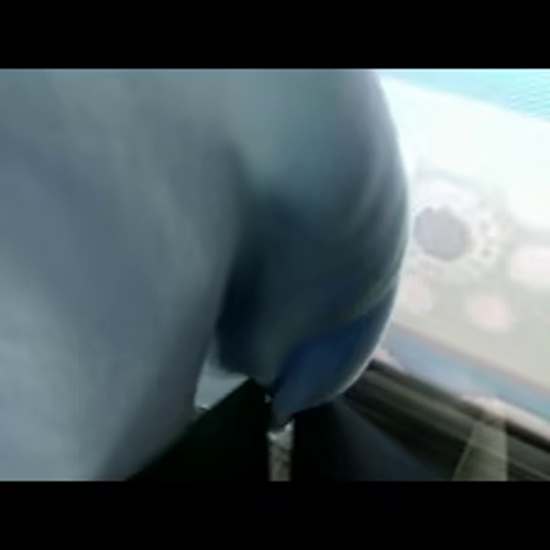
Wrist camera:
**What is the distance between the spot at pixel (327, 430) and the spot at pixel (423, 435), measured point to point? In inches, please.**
4

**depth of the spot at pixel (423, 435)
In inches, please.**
8

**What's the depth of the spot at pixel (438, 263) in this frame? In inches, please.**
6

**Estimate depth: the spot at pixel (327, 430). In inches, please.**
5

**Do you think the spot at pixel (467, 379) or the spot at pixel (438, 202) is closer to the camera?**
spot at pixel (438, 202)

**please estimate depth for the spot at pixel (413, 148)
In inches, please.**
5

